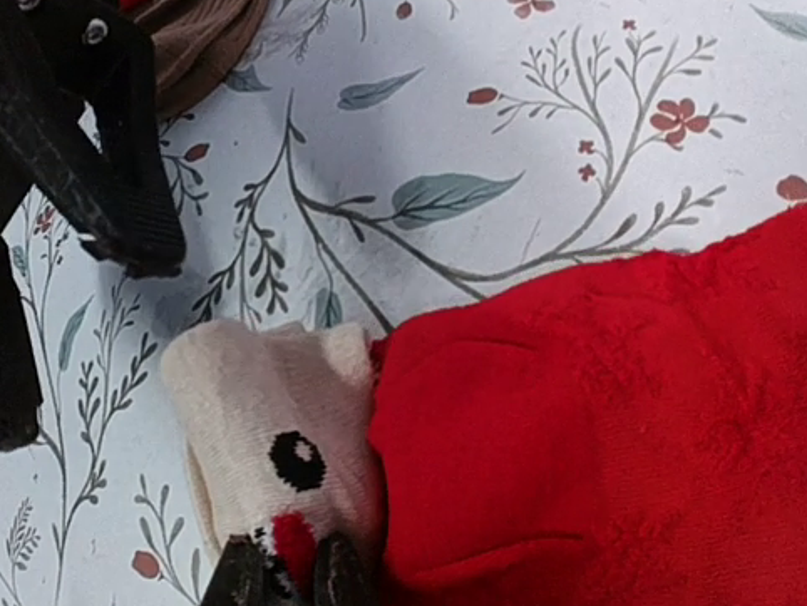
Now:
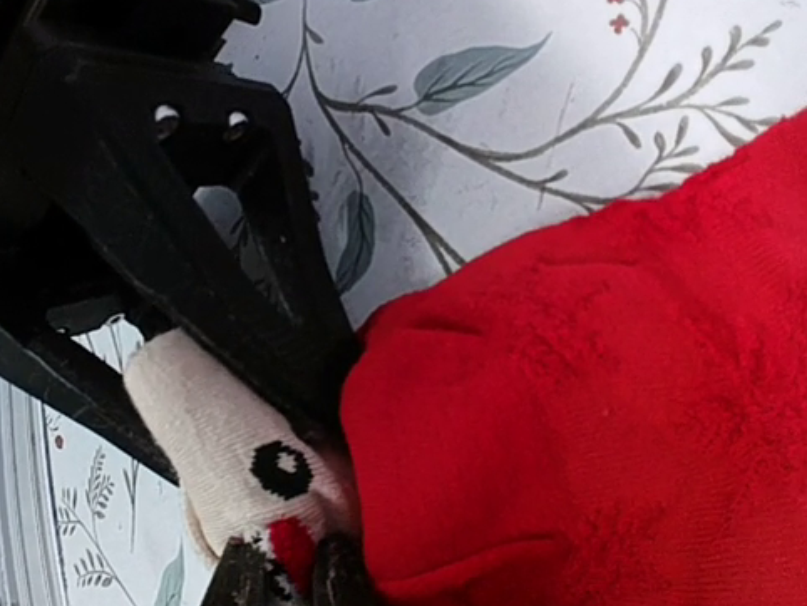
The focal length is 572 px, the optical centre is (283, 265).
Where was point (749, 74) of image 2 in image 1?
[692, 229]
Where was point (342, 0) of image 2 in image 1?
[329, 105]
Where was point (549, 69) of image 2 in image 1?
[520, 204]
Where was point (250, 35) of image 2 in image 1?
[228, 121]
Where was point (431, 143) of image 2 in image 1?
[403, 255]
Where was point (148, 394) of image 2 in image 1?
moved
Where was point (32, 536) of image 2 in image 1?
out of view
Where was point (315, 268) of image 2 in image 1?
moved
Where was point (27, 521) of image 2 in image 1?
out of view
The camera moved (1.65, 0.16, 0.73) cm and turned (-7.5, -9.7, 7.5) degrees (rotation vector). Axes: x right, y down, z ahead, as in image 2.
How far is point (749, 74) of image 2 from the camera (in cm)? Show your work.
Match in image 1: (692, 229)
Lens distortion: too large to triangulate
Estimated depth ≈ 6.7 cm
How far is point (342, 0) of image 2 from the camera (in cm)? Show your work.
Match in image 1: (329, 105)
Lens distortion: too large to triangulate
Estimated depth ≈ 14.5 cm
